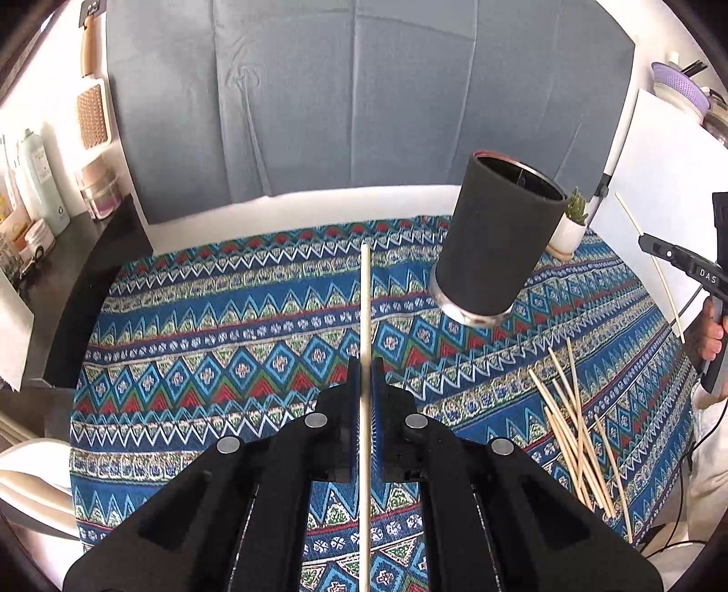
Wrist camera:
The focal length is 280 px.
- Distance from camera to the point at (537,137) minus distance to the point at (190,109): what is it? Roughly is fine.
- 17 centimeters
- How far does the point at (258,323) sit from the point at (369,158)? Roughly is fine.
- 33 centimeters
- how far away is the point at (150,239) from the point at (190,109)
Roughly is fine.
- 26 centimeters
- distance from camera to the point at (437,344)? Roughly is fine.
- 28 centimeters
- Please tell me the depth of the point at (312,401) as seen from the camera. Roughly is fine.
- 23 centimeters
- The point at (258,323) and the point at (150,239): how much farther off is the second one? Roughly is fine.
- 14 centimeters
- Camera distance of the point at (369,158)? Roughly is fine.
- 44 centimeters
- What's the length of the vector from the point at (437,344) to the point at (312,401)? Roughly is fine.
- 14 centimeters
